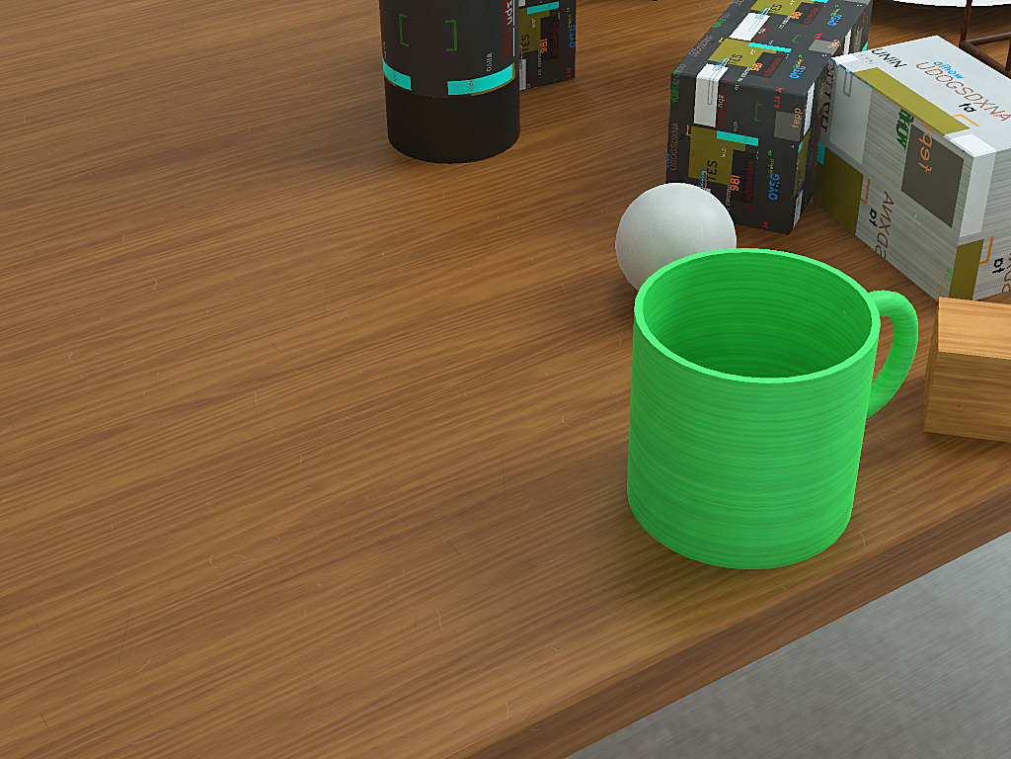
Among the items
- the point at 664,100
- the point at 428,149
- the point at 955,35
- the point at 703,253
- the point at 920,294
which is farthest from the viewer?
the point at 955,35

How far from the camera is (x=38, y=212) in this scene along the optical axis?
820mm

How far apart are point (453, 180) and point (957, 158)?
0.27 meters

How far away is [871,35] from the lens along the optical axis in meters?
0.99

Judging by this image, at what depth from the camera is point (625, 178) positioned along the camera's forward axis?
2.760 ft

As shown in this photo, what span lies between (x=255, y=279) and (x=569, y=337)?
163 millimetres

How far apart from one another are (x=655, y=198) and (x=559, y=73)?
24.7cm

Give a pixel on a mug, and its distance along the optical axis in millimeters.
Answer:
[755,436], 553 millimeters

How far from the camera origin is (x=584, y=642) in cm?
56.0

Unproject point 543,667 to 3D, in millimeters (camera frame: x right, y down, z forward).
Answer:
(14, 103, 551)

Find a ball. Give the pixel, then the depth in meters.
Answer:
[670, 229], 0.702 meters

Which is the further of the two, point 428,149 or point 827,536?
point 428,149

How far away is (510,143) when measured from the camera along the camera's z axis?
871mm

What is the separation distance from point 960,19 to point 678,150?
0.32 meters

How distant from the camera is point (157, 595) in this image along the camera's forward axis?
584 mm

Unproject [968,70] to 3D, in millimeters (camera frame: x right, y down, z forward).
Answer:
(226, -151, 755)

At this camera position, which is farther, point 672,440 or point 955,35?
point 955,35

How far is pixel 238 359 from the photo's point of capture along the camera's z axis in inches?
27.88

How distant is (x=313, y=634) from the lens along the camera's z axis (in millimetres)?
566
